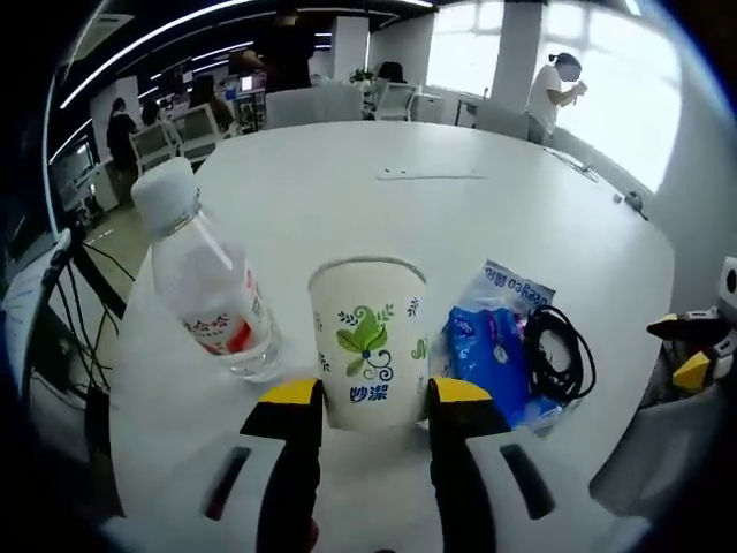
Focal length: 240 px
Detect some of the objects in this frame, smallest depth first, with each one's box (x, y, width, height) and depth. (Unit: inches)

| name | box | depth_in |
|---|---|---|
| clear plastic bottle | [131, 158, 148, 223] | 3.7 |
| black coiled cable | [523, 304, 74, 102] | 6.4 |
| blue tissue packet | [448, 306, 84, 121] | 7.5 |
| white office chair | [265, 88, 60, 41] | 33.1 |
| white office chair | [314, 83, 49, 39] | 35.1 |
| white office chair | [476, 100, 51, 41] | 52.1 |
| green potted plant | [349, 68, 25, 21] | 101.2 |

